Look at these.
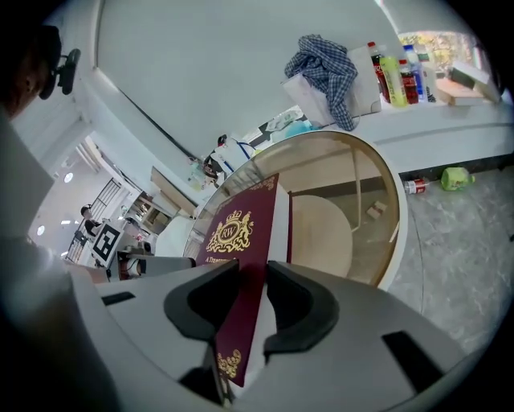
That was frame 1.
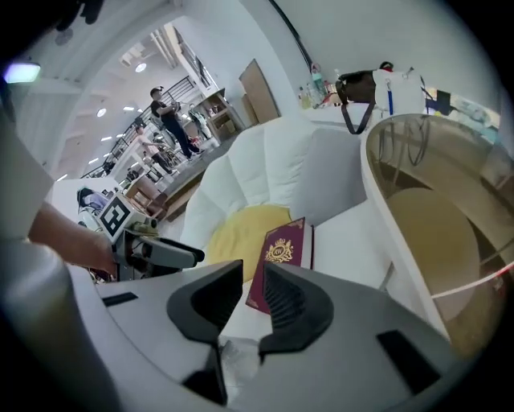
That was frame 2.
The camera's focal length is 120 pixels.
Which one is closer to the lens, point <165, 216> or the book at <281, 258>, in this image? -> the book at <281, 258>
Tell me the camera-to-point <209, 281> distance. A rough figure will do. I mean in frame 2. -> 65 millimeters
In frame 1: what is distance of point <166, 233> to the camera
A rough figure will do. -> 721 millimeters
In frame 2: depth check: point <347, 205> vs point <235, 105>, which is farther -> point <235, 105>
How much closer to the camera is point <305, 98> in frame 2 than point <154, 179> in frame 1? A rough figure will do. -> 829 millimeters
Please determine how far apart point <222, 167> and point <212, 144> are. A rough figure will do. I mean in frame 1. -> 337 millimeters
